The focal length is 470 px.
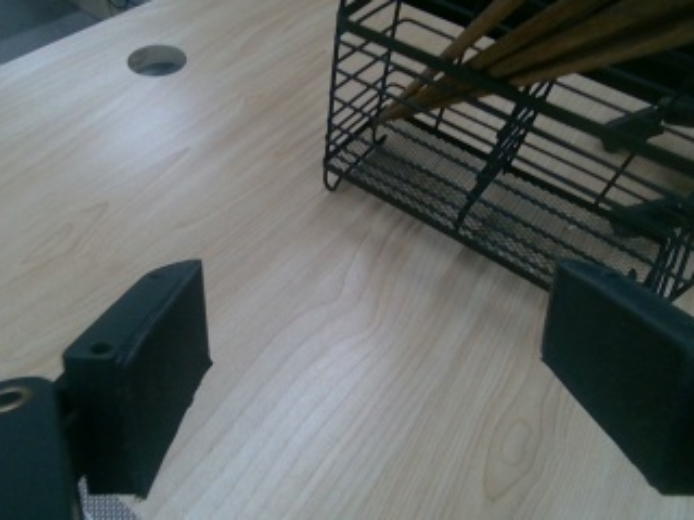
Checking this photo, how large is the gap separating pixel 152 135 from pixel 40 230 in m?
0.11

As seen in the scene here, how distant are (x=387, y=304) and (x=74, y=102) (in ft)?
0.96

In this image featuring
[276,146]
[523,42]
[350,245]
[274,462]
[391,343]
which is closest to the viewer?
[523,42]

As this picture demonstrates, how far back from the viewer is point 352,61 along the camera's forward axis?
0.44 m

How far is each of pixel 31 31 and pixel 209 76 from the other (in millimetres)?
1498

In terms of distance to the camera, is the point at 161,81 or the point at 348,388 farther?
the point at 161,81

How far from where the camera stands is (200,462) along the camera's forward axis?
21.9cm

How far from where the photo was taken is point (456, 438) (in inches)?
9.50

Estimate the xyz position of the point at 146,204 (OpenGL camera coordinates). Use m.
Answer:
(-0.134, 0.037, -0.307)

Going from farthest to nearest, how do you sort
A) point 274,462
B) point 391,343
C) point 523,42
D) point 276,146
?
point 276,146 > point 391,343 > point 274,462 > point 523,42

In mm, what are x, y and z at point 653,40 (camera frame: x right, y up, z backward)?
(87, 63, -137)

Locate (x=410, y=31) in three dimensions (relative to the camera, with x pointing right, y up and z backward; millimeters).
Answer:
(65, 235, -485)

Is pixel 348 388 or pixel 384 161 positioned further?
pixel 384 161

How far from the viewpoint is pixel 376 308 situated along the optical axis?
281 mm

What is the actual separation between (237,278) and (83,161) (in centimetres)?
15.2

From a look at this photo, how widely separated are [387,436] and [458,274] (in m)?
0.12

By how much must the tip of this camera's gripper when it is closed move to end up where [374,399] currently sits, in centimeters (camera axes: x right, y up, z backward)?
(0.9, -6.6, -13.4)

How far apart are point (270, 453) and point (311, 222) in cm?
15.0

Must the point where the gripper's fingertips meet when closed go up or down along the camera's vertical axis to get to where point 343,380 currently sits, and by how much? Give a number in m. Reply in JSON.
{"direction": "down", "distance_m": 0.057}

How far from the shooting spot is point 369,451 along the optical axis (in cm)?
23.2

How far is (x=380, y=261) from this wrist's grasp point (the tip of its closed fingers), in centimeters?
19.0

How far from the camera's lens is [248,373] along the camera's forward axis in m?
0.25

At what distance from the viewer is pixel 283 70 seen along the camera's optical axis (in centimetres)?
41.7

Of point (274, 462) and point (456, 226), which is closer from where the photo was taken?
point (274, 462)

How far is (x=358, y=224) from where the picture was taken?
31.9 centimetres

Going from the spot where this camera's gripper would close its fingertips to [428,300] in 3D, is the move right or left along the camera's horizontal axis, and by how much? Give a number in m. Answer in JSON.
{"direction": "right", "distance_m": 0.045}

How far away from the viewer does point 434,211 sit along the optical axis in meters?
0.31
